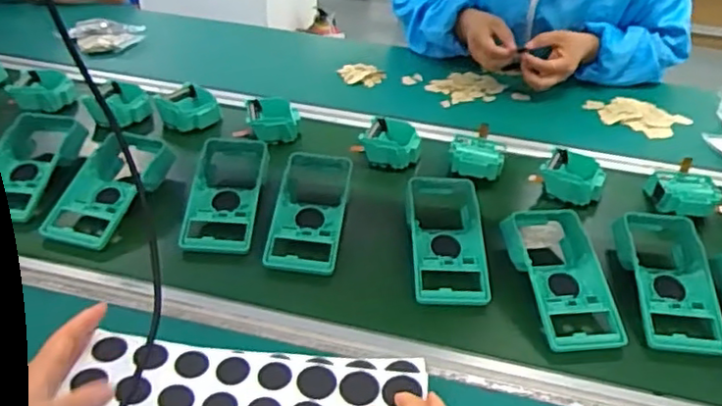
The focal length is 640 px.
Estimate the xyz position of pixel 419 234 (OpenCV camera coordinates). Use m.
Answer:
(0.068, 0.037, 0.743)

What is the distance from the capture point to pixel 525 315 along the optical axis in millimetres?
675

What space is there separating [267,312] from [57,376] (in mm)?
213

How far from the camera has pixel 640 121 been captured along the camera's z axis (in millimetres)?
1045

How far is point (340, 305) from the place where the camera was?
0.675 metres

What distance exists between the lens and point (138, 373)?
1.782 ft

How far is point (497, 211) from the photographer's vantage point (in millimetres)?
850

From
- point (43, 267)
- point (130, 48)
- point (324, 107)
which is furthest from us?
point (130, 48)

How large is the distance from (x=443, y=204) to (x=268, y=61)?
1.604 feet

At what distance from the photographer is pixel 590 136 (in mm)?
1022

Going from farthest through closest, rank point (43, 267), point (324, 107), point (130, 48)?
point (130, 48) > point (324, 107) > point (43, 267)

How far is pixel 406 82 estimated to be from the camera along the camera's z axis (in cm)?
112.4

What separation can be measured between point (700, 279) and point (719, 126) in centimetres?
45.1

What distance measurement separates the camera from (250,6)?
6.341 ft

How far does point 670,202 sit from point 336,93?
0.546 meters

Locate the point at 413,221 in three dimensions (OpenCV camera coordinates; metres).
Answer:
(0.062, 0.021, 0.752)

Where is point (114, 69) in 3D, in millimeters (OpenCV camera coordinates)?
(-423, -230, 1092)

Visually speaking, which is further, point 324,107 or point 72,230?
point 324,107

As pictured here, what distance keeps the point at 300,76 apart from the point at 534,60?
0.400 metres

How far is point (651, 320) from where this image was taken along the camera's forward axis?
2.190 ft

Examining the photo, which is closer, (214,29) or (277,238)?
(277,238)

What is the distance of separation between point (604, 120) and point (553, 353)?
0.549 meters

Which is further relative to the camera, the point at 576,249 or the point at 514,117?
the point at 514,117
